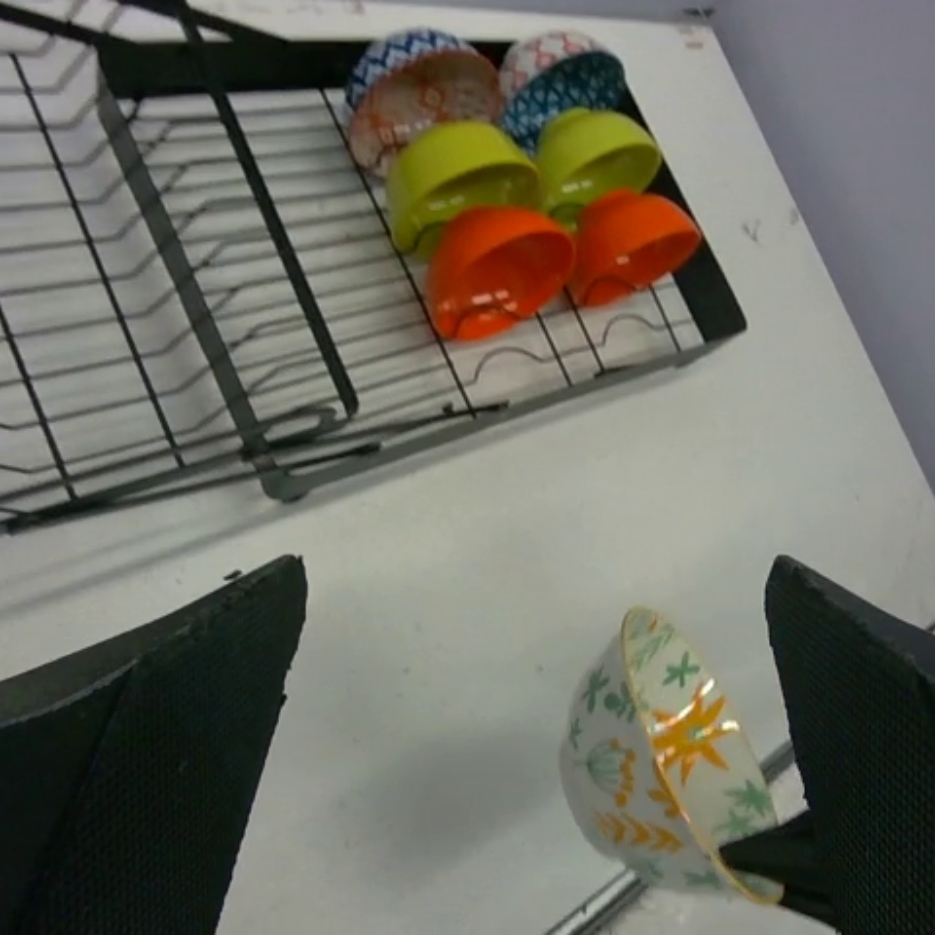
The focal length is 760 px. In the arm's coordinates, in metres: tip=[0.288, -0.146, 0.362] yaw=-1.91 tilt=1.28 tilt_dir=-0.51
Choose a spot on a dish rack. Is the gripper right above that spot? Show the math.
Dish rack: at (180, 306)
Spot straight below the gripper: (244, 722)
Offset right in the picture ≈ -0.078 m
Offset up in the picture ≈ 0.248 m
Picture right, in the arm's axes = (cos(yaw), sin(yaw)) = (cos(-1.91), sin(-1.91)) = (-0.333, -0.943)
Picture up, in the arm's axes = (-sin(yaw), cos(yaw)) = (0.943, -0.333)
Move = offset right × picture right + offset up × picture up = -0.078 × (-0.333, -0.943) + 0.248 × (0.943, -0.333) = (0.260, -0.009) m
Goal = tip + move = (0.288, -0.146) + (0.260, -0.009) = (0.548, -0.155) m
Length of the move = √(0.260² + (-0.009)²) = 0.260 m
Lined up (within 0.02 m)? 0.260 ≥ 0.02, so no
